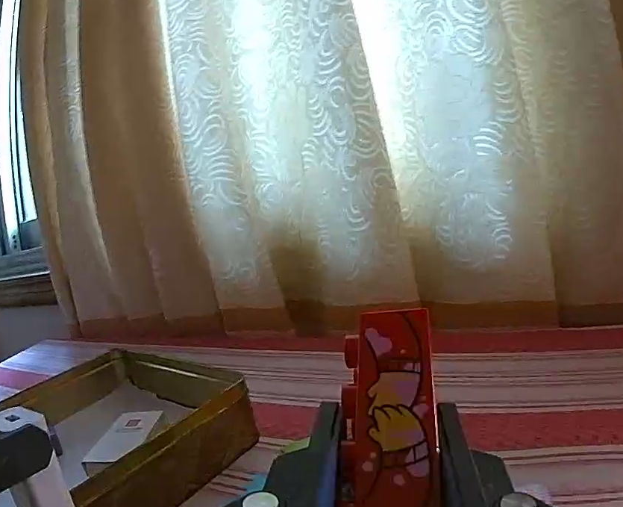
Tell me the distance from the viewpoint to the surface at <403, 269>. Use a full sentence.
In this image, the depth of the surface at <403, 269> is roughly 0.494 m.
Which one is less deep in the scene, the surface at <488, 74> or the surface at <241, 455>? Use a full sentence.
For the surface at <488, 74> versus the surface at <241, 455>, closer to the camera is the surface at <241, 455>.
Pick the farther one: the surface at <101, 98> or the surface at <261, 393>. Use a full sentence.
Comparing the surface at <261, 393> and the surface at <101, 98>, the more distant object is the surface at <101, 98>.
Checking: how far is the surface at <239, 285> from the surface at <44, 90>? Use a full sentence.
distance from the surface at <239, 285> to the surface at <44, 90> is roughly 0.482 m
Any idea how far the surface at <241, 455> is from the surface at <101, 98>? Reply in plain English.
Straight-line distance, the surface at <241, 455> to the surface at <101, 98>: 0.497 m.
